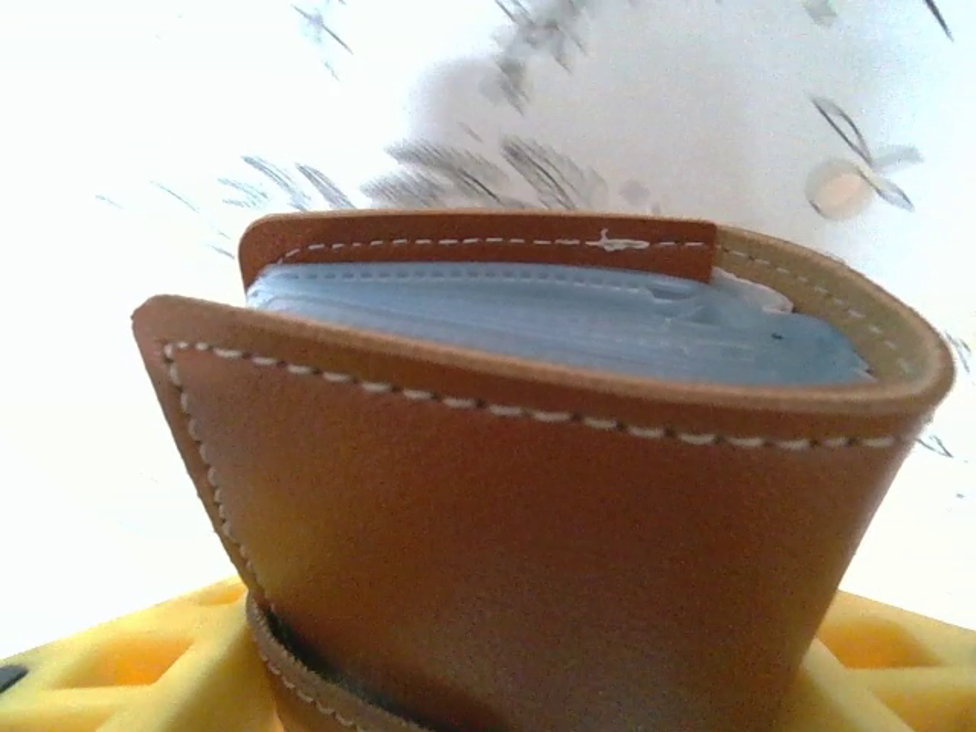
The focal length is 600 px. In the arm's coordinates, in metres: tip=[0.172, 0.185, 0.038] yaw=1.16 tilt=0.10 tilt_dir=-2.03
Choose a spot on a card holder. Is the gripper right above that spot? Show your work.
Card holder: pixel (479, 537)
Going straight down, the gripper lands at: (513, 474)
Offset right in the image ≈ 0.001 m
Offset up in the image ≈ 0.037 m, after correcting for the viewing angle (in raw pixels, the point is below the landing spot)
Image right, in the arm's axes = (cos(yaw), sin(yaw)) = (cos(1.16), sin(1.16)) = (0.399, 0.917)
Image up, in the arm's axes = (-sin(yaw), cos(yaw)) = (-0.917, 0.399)
Move = offset right × image right + offset up × image up = 0.001 × (0.399, 0.917) + 0.037 × (-0.917, 0.399) = (-0.034, 0.016) m
New position = tip + move = (0.172, 0.185) + (-0.034, 0.016) = (0.138, 0.201) m
Length of the move = √((-0.034)² + 0.016²) = 0.038 m
Lined up (within 0.02 m)? 0.038 ≥ 0.02, so no
